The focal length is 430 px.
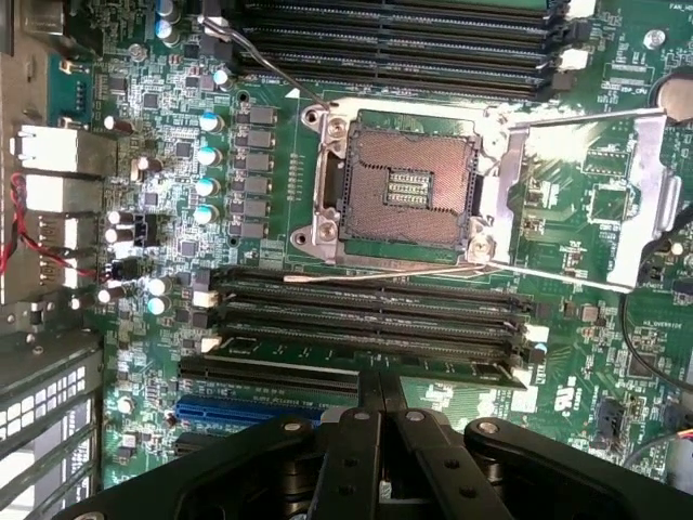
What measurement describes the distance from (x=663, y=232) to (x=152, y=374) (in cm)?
22.4

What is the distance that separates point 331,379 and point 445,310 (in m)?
0.063

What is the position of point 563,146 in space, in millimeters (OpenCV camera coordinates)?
(98, -53, 190)

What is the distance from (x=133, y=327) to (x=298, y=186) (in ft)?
0.355

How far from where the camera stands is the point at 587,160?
19.1 centimetres

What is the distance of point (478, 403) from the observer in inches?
8.19

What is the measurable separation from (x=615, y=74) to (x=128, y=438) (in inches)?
11.41

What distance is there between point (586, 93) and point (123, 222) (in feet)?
0.711

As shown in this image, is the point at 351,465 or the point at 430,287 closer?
the point at 351,465

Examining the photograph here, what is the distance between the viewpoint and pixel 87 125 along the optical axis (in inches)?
7.73

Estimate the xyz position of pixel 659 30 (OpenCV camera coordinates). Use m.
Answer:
(0.136, -0.101, 0.183)

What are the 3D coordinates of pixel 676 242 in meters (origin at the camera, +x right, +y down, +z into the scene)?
(0.149, -0.010, 0.190)

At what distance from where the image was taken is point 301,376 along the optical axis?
0.199 meters

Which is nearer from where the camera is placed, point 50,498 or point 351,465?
point 351,465

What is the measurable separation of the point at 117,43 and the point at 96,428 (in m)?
0.188

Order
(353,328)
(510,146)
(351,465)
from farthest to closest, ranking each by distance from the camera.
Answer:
1. (353,328)
2. (510,146)
3. (351,465)

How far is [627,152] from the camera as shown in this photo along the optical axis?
7.46 inches

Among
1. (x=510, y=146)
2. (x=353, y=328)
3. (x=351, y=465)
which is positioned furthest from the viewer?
(x=353, y=328)

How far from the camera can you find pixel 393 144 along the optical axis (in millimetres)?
192

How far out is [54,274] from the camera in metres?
0.192

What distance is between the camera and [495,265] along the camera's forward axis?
183 millimetres

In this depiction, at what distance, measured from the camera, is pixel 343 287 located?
19.8 centimetres
